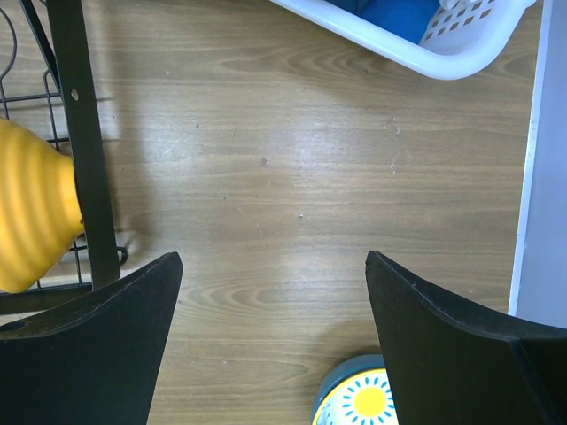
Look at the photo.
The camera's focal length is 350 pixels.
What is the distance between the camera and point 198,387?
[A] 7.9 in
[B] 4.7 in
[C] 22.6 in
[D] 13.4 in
[D]
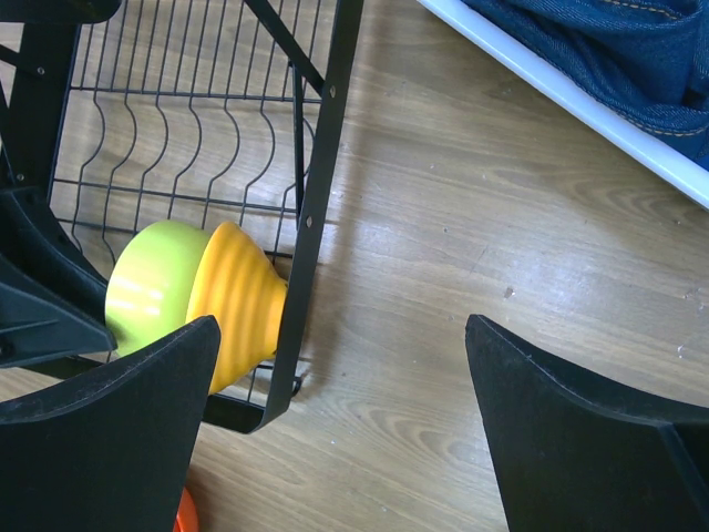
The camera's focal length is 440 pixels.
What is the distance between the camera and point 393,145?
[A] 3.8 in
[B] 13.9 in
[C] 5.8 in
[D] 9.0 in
[B]
